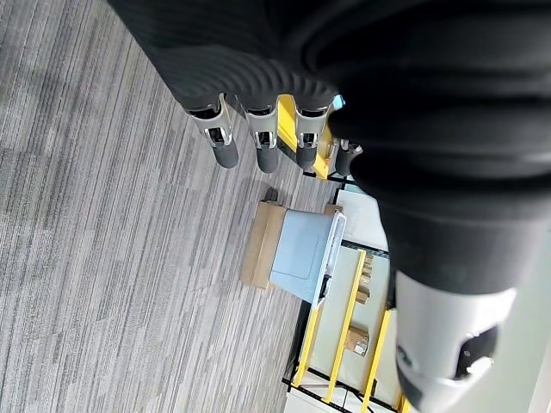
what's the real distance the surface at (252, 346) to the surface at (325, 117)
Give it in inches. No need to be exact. 63 inches
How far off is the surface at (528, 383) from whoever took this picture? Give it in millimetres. 1865 millimetres
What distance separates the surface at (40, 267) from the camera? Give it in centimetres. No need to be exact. 53 centimetres
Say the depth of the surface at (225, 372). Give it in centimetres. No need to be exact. 132 centimetres
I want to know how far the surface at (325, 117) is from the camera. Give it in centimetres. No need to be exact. 14 centimetres
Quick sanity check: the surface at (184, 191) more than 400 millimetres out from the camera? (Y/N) Y
